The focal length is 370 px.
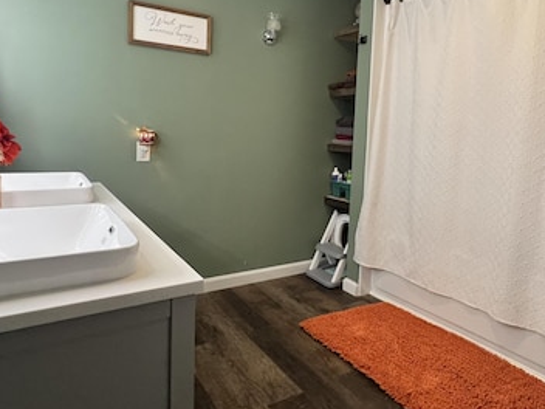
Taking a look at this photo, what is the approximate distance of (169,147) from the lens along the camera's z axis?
236 centimetres

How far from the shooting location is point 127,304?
731 millimetres

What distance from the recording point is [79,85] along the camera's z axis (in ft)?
6.76

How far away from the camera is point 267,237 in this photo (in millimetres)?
2799

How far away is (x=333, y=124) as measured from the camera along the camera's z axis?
2.89 meters

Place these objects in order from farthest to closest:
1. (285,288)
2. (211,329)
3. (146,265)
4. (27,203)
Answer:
(285,288), (211,329), (27,203), (146,265)

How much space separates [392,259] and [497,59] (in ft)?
4.22

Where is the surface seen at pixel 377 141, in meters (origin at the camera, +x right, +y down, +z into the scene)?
(0.68, -0.41, 2.32)

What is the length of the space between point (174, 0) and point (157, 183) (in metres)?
1.11

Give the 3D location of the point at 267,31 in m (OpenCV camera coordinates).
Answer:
(-0.03, -1.19, 2.45)

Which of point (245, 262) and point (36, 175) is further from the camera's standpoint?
point (245, 262)

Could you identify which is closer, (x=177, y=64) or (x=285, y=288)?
(x=177, y=64)

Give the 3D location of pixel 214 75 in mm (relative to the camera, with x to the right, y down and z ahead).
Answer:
(-363, -850, 2385)

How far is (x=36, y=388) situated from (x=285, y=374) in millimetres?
1264

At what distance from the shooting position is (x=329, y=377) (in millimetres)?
1764

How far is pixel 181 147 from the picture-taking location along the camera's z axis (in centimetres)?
240

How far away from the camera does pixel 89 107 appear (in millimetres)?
2106

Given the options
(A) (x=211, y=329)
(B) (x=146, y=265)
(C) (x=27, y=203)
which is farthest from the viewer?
(A) (x=211, y=329)

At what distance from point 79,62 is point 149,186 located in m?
0.77

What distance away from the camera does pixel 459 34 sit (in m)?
1.80

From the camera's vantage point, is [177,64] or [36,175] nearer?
[36,175]

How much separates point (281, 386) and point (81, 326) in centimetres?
121

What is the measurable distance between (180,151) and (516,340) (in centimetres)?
211
